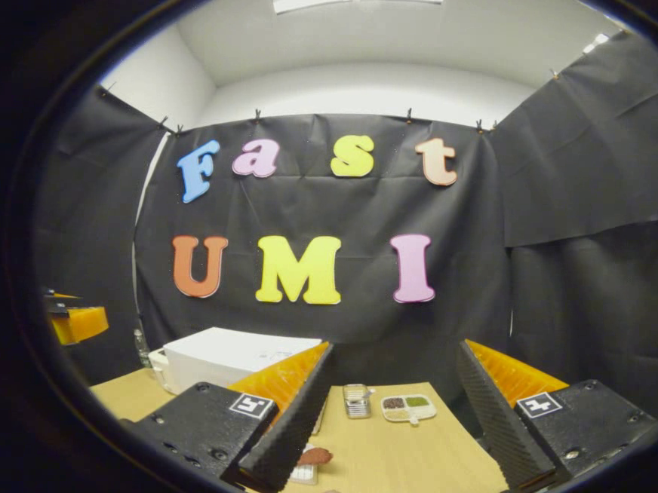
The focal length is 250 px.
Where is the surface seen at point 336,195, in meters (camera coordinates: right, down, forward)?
(0.028, -0.244, 1.001)

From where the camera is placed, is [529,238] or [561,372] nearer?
[561,372]

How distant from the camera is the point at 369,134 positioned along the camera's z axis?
1040 millimetres

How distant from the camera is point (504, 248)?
839 mm

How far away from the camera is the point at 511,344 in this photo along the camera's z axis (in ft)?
2.39

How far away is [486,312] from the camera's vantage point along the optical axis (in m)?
0.81

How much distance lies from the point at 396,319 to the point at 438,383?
39.7 cm

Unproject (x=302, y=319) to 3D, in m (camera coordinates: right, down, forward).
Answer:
(-0.116, 0.332, 0.932)

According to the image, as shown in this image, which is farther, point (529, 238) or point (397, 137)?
point (397, 137)

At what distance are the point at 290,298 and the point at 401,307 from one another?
44.9cm

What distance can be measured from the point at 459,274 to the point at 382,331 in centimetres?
41.5

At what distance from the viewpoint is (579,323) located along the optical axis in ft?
1.30

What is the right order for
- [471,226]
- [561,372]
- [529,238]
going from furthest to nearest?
[471,226] > [529,238] > [561,372]

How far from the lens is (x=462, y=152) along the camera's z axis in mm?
955

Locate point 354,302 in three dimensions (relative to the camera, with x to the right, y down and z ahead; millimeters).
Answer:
(93, 248, 910)

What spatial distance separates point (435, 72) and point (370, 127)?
1145 millimetres

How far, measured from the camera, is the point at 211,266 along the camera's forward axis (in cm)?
99.7

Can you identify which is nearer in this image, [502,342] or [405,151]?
[502,342]

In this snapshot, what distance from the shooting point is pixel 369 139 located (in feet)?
3.38

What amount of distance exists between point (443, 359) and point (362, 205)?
818mm

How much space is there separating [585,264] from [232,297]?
52.58 inches

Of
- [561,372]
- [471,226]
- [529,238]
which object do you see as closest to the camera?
[561,372]

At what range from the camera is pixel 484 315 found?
80.6cm
